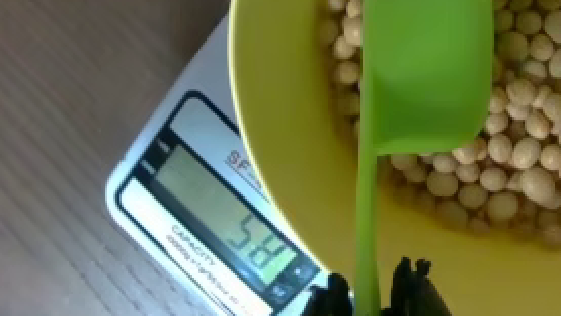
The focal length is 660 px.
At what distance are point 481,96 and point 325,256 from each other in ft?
0.15

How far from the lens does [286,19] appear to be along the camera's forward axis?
0.473ft

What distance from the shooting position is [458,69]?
0.11 metres

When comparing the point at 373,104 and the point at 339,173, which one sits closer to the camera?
the point at 373,104

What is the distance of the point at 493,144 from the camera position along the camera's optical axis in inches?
5.91

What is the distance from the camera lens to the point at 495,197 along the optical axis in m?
0.15

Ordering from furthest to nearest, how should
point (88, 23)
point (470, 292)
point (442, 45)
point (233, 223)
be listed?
point (88, 23) → point (233, 223) → point (470, 292) → point (442, 45)

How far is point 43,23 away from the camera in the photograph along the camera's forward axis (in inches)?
9.66

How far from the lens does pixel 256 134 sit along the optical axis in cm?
13.8

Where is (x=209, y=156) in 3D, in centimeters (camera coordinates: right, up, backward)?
(-2.2, 0.1, -21.2)

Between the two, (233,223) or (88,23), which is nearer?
(233,223)

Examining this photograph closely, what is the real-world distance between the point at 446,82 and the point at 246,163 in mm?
104

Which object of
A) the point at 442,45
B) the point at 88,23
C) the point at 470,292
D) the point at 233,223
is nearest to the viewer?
the point at 442,45

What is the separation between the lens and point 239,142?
0.21 m

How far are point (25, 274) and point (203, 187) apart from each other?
100 mm

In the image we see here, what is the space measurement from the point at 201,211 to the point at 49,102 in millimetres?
78

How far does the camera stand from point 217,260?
223 millimetres

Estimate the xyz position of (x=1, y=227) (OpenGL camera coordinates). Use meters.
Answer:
(-0.108, -0.026, -0.272)

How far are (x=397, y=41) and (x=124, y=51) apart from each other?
14.7cm

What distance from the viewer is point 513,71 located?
0.488ft

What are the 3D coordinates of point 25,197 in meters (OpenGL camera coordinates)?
(-0.096, -0.014, -0.265)

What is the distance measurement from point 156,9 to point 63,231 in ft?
0.31
